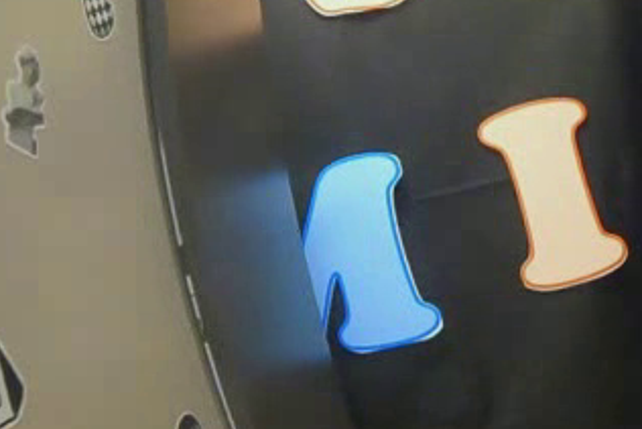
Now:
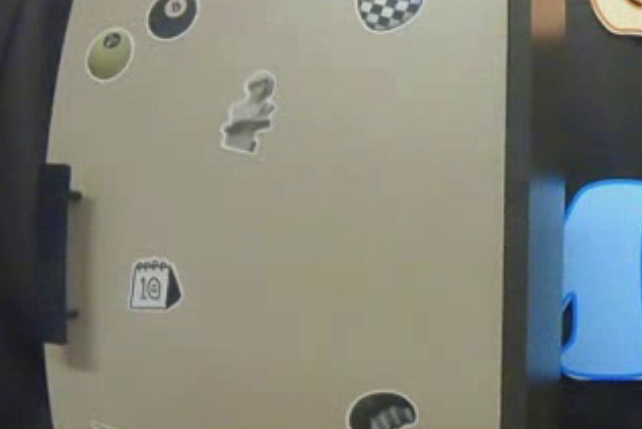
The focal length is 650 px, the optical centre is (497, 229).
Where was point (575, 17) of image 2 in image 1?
[276, 11]
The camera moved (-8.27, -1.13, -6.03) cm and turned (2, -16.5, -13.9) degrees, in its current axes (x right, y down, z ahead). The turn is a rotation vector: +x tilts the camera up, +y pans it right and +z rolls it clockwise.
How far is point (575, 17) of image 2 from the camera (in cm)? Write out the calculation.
Same point in image 1: (276, 11)
Lens distortion: too large to triangulate
Estimated depth: about 102.7 cm
